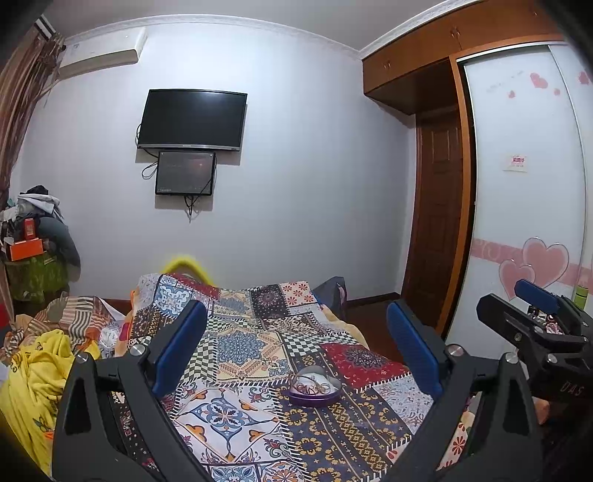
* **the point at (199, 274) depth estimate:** 4.9 ft
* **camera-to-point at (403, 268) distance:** 7.3 ft
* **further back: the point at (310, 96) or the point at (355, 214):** the point at (355, 214)
